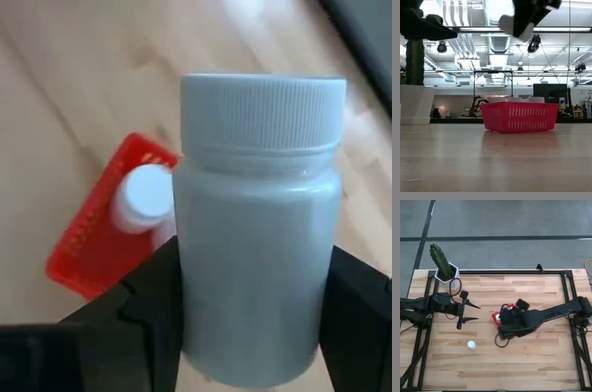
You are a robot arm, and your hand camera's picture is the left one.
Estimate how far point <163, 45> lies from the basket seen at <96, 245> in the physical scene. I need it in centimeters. 21.0 centimeters.
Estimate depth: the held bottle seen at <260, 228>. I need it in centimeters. 6.6 centimeters.
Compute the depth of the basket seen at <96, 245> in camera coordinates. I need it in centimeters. 24.6 centimeters.
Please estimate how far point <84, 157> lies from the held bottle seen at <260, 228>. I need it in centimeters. 25.6 centimeters.
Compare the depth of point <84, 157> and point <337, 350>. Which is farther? Point <84, 157>.
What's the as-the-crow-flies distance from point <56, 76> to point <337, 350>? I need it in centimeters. 30.2 centimeters.
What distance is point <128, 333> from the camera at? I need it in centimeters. 5.5 centimeters.
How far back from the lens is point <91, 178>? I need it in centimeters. 29.5 centimeters.
